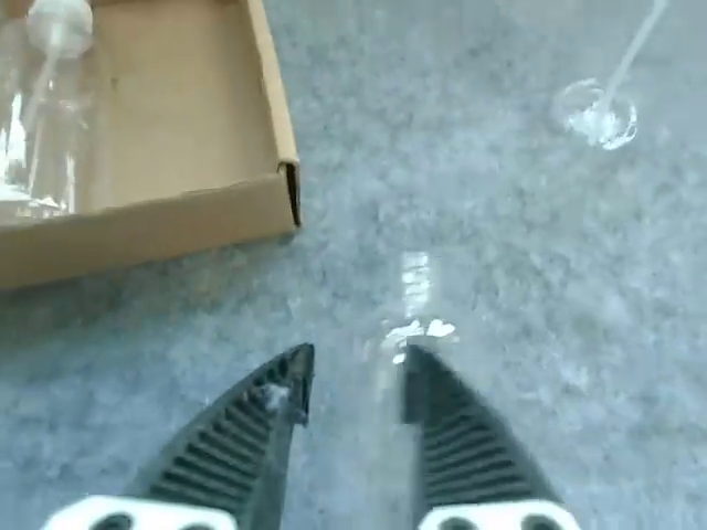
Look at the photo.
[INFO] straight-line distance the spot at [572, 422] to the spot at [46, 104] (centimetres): 24.4
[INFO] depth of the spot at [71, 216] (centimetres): 14.3
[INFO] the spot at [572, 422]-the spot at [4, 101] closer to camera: spot at [572, 422]
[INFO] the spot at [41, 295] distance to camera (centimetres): 17.8
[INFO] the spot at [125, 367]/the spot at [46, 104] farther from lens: spot at [46, 104]
